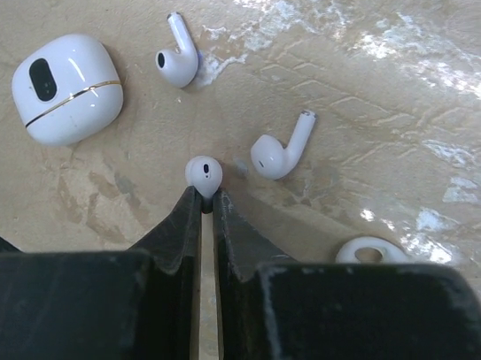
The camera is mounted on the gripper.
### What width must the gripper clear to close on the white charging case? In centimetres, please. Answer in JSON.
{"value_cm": 5.0}

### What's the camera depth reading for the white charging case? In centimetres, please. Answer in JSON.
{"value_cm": 15.0}

